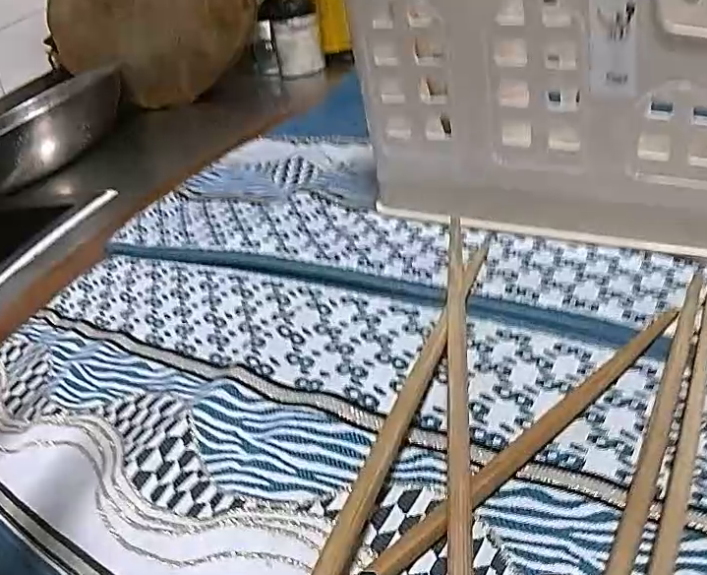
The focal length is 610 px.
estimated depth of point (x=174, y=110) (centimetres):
81.1
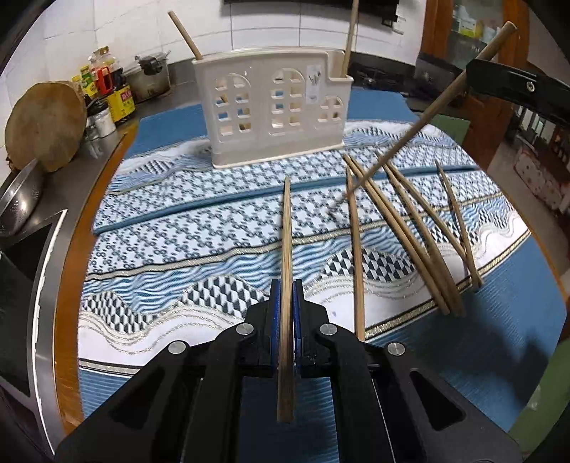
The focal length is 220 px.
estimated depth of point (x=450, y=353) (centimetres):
13.0
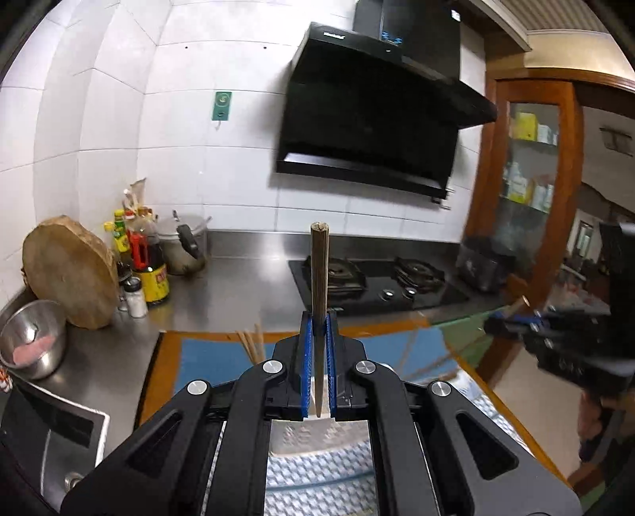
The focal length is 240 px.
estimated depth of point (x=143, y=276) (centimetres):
56.9
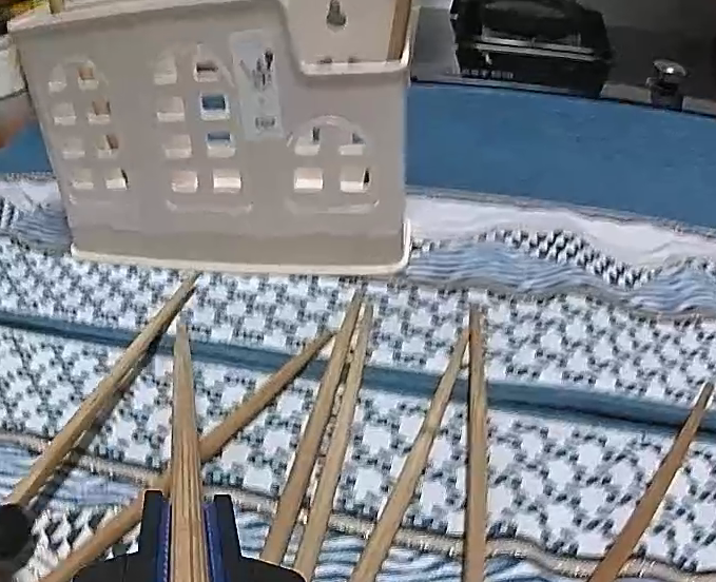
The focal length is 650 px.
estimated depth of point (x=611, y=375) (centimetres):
27.0
